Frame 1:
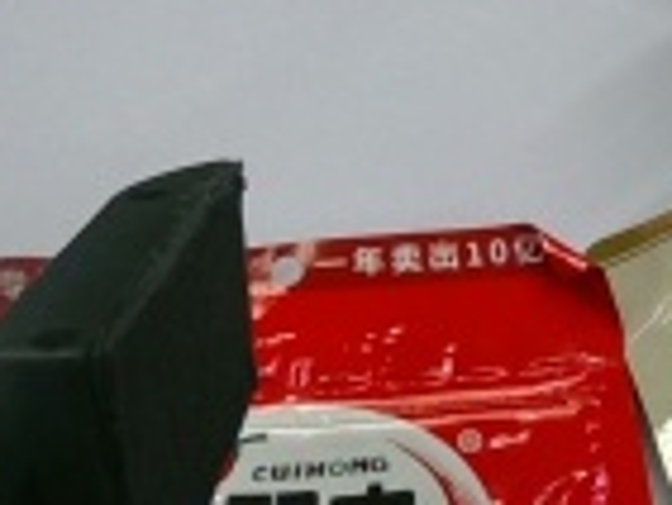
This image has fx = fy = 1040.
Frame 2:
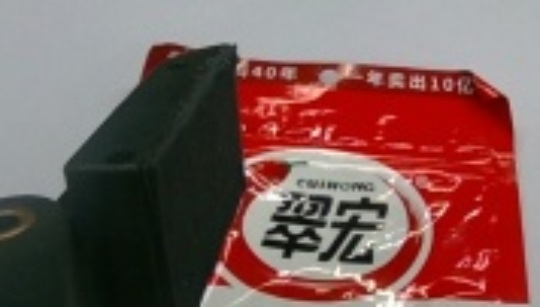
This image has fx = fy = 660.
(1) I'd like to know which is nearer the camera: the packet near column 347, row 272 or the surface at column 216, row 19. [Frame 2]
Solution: packet near column 347, row 272
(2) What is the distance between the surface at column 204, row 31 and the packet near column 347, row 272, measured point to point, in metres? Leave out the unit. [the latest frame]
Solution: 0.141
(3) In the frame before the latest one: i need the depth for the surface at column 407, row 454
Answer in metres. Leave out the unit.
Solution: 0.236
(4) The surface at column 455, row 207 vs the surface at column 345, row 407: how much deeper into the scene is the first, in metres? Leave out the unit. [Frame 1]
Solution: 0.039
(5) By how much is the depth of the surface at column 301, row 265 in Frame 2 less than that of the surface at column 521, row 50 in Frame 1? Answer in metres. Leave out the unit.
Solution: 0.074
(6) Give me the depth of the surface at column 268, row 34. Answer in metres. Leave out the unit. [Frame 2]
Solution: 0.316
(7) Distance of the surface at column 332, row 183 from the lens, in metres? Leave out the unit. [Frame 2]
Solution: 0.261
